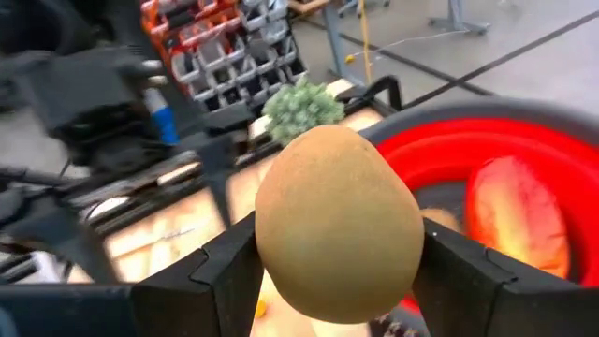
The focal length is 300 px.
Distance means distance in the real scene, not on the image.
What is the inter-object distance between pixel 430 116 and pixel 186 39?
83.09 inches

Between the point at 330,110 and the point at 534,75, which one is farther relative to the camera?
the point at 534,75

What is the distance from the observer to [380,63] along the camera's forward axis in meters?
2.752

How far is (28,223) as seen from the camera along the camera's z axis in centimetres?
16.9

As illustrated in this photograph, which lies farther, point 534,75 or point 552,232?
point 534,75

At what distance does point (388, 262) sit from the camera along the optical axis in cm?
7.5

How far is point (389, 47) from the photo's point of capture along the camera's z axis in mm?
2900

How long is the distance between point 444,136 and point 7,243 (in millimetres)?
333

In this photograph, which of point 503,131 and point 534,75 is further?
point 534,75

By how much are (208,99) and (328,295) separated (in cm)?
221.2

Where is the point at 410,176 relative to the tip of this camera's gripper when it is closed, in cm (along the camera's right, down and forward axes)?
(9.1, -1.2, 17.0)

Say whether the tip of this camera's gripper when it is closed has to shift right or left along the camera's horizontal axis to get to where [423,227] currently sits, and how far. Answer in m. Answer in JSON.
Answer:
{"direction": "right", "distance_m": 0.023}

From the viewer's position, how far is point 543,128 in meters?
0.223

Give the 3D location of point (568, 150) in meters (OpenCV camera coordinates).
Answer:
(0.189, -0.014, 0.211)

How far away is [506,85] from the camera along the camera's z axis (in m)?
1.970

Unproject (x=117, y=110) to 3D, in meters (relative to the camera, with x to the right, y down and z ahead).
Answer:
(-0.106, -0.034, 0.174)

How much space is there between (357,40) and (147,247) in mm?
3184

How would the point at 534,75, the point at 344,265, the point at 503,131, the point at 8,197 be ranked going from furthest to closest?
the point at 534,75, the point at 503,131, the point at 8,197, the point at 344,265

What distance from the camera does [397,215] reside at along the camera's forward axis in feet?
0.252

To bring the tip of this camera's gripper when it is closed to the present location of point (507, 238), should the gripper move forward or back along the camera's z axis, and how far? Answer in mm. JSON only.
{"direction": "forward", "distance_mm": 75}

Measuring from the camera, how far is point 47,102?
0.152m

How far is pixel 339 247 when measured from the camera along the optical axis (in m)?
0.074

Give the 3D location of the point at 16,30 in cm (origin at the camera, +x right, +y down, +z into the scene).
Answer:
(-16.3, -8.0, 17.2)

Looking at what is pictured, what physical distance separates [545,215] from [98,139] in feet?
0.942

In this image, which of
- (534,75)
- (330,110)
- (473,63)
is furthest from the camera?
(473,63)

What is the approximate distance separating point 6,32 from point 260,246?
203mm

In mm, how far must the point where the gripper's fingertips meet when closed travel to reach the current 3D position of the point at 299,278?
35
